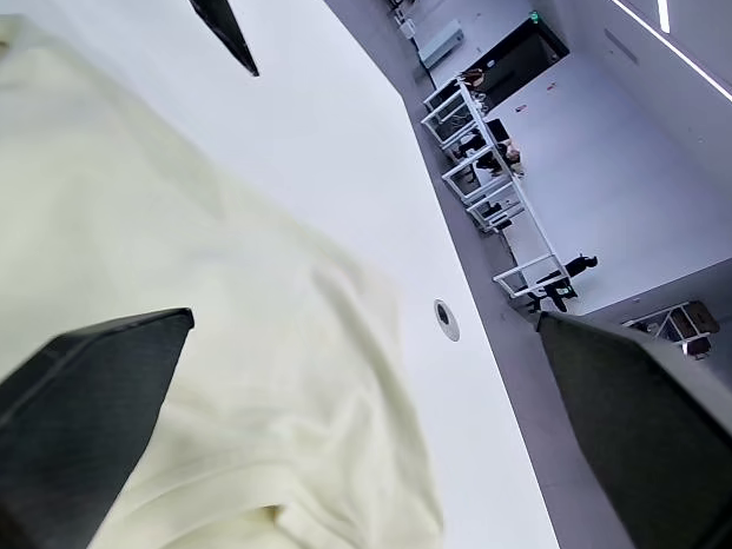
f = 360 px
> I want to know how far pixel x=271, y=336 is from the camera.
8.7 in
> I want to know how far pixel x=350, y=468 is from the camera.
8.6 in
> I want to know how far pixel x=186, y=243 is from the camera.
8.1 in
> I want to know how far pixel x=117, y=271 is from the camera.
6.6 in
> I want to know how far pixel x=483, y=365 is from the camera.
20.0 in
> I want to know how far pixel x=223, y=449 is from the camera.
6.3 in
